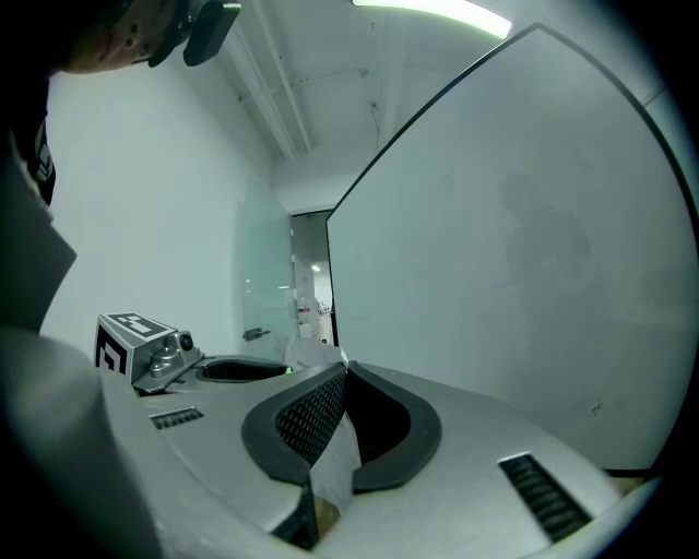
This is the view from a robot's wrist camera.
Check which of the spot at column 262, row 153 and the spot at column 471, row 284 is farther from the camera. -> spot at column 262, row 153
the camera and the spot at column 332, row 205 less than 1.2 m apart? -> no
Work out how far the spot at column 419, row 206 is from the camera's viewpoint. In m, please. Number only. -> 0.39
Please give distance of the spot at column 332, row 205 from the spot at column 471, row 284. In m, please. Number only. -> 1.97
